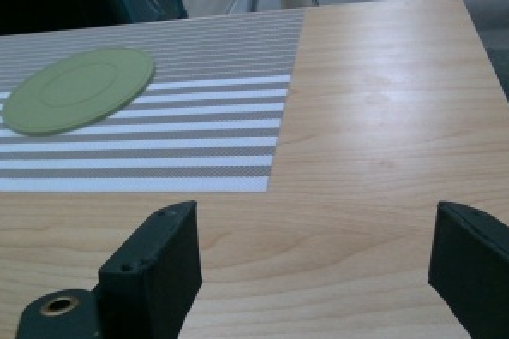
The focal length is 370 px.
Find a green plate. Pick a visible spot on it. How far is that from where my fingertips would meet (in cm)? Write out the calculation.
Where the fingertips would meet: at (314, 225), depth ≈ 11.2 cm
Green plate: at (79, 89), depth ≈ 38.6 cm
Ahead = object depth - fingertip depth = 38.6 - 11.2 = 27.4 cm
Right of the fingertips ≈ -22.3 cm
Down from the fingertips ≈ -12.5 cm
Distance = √(ahead² + right² + down²) = √(27.4² + (-22.3)² + (-12.5)²) = 37.5 cm
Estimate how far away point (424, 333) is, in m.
0.184
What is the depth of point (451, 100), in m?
0.298
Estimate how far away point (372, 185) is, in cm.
25.0
